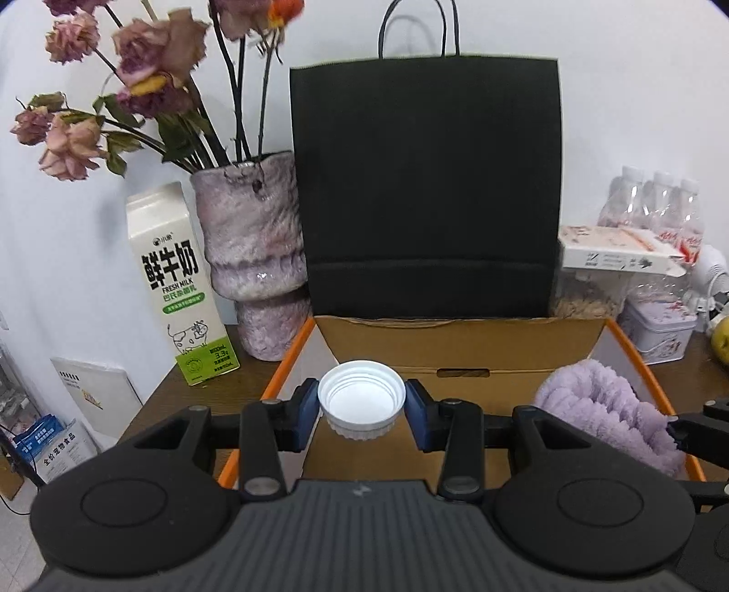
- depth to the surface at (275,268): 34.7 centimeters
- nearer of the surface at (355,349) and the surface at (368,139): the surface at (368,139)
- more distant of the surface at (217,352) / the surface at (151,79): the surface at (217,352)
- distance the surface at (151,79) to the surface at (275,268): 22.6 centimeters
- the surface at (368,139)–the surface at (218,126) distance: 24.5 centimeters
